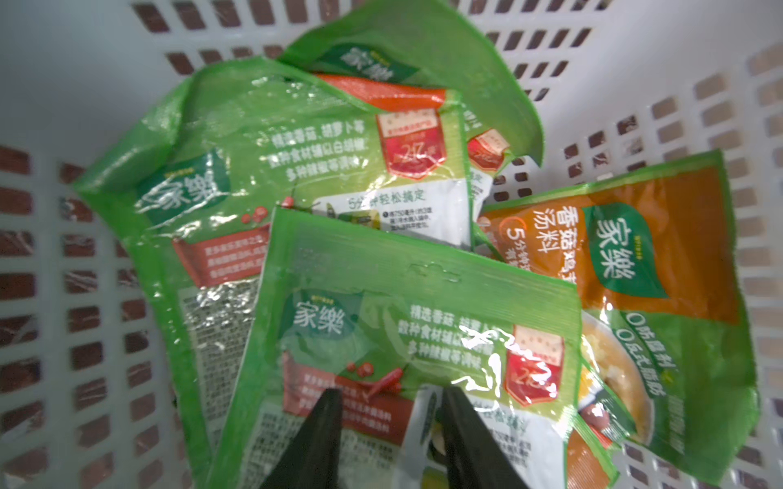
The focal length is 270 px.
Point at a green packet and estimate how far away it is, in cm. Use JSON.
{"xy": [387, 316], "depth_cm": 9.5}
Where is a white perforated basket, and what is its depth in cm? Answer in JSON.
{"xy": [653, 80], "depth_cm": 11.3}
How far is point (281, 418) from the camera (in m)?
0.092
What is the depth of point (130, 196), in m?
0.094
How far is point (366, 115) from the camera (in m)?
0.100
